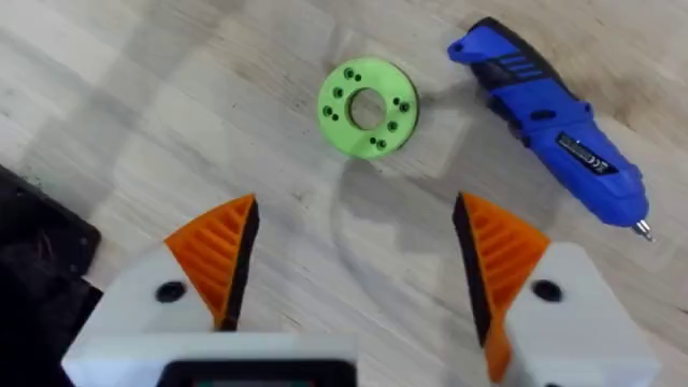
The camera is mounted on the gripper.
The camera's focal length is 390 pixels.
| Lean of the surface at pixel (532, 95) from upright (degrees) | 85 |
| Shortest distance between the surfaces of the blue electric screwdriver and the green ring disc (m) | 0.04 |
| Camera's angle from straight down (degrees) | 17 |
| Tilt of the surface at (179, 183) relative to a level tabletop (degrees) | 0 |
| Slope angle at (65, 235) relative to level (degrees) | 14 |
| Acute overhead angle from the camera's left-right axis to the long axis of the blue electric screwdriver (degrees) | 45 |
